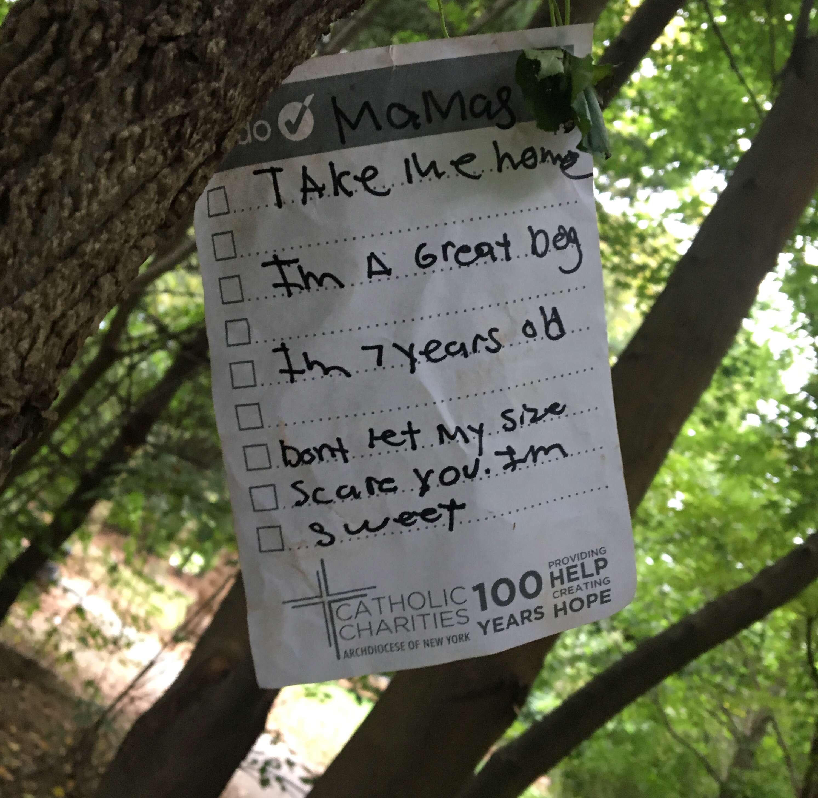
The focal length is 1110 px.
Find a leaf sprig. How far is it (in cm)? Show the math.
Position in the image: (564, 94)
Edge pixels: (530, 50), (610, 154)
Span in pixels = √((610 − 530)² + (154 − 50)²) = 131 px
True span ≈ 3.2 cm
Depth = focal length × true span / span in pixels = 1110 × 3.2 / 131 = 27.1 cm
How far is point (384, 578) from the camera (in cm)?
28.6
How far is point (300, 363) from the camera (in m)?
0.282
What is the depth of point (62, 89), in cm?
20.6
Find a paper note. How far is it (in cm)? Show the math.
Position in the image: (411, 364)
Edge pixels: (397, 50), (426, 664)
Span in pixels = √((426 − 397)² + (664 − 50)²) = 615 px
True span ≈ 15.8 cm
Depth = focal length × true span / span in pixels = 1110 × 15.8 / 615 = 28.5 cm
